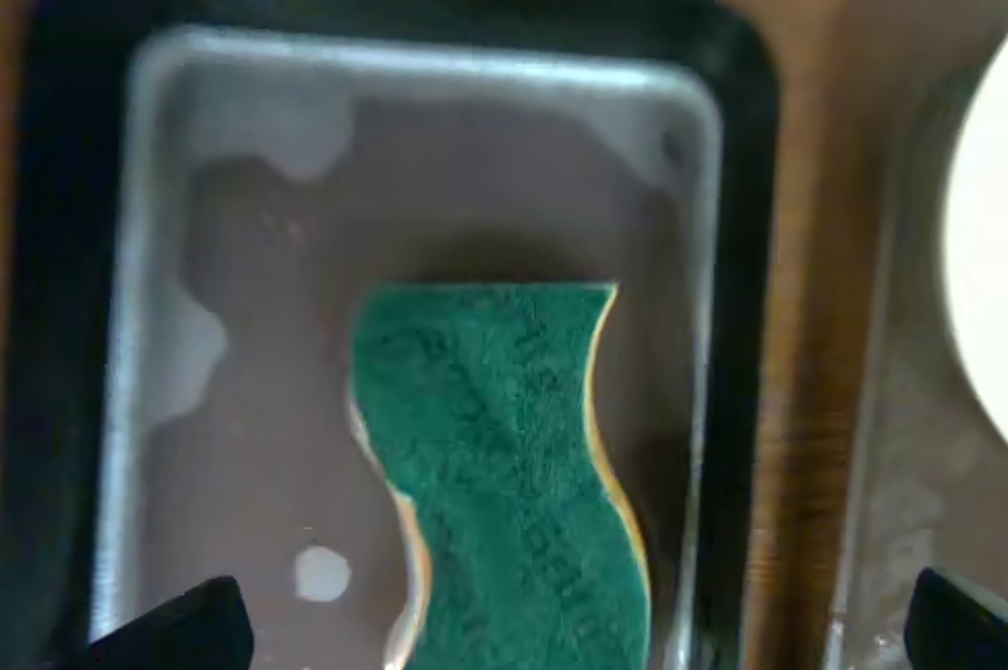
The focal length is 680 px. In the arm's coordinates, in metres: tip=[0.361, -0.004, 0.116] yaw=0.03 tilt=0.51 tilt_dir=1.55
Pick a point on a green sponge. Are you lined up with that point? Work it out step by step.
Green sponge: at (524, 619)
Where the gripper would land: (570, 517)
Gap right in the picture: about -0.012 m
Gap up in the picture: about -0.027 m
Picture right, in the arm's axes = (cos(yaw), sin(yaw)) = (cos(0.03), sin(0.03)) = (1.000, 0.030)
Picture up, in the arm's axes = (-sin(yaw), cos(yaw)) = (-0.030, 1.000)
Move = gap right * picture right + gap up * picture up = -0.012 * (1.000, 0.030) + (-0.027) * (-0.030, 1.000) = (-0.011, -0.027) m
Goal = tip + move = (0.361, -0.004) + (-0.011, -0.027) = (0.350, -0.031) m
Length of the move = sqrt((-0.011)^2 + (-0.027)^2) = 0.029 m
Lined up (within 0.02 m)? 0.029 >= 0.02, so no
